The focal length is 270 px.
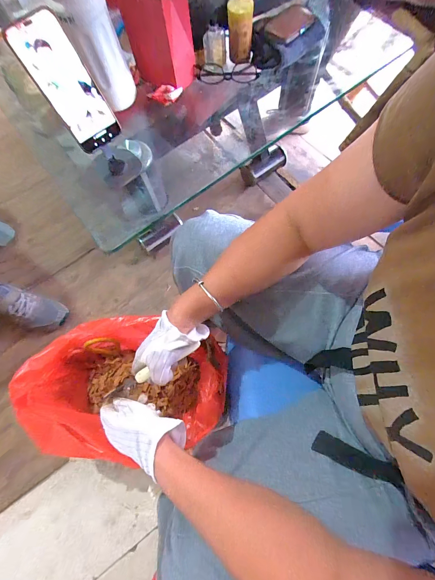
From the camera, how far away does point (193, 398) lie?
551 millimetres

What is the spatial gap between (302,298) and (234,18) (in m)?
0.52

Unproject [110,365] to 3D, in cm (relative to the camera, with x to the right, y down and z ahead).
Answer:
(-20.9, 14.8, 52.7)

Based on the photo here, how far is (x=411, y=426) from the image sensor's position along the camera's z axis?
0.22 metres

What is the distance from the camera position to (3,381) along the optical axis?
2.734 ft

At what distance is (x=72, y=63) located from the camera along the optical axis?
1.286ft

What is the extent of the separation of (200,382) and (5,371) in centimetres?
69.1

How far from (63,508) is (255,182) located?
1.19m

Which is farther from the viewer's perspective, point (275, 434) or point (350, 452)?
point (275, 434)

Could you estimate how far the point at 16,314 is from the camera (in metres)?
0.83

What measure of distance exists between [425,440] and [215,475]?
0.761ft

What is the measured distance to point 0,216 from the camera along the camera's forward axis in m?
1.03

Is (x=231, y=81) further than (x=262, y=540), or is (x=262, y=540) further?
(x=231, y=81)

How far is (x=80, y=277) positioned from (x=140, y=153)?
0.59 metres

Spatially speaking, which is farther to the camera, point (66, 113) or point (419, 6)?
point (419, 6)

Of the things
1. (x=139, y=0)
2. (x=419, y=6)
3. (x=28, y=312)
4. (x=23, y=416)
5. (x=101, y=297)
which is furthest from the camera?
(x=101, y=297)

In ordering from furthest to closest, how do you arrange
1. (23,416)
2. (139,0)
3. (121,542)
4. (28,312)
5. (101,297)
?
(101,297) → (28,312) → (121,542) → (139,0) → (23,416)

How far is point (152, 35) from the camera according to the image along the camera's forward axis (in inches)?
19.58

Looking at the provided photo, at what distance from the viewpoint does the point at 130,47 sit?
1.789 feet

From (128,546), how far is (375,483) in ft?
2.27

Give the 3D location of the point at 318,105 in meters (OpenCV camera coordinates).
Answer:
(0.383, -0.700, 1.032)

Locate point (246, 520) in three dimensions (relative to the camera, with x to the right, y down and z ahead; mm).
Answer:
(30, 244, 279)

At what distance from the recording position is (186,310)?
14.97 inches
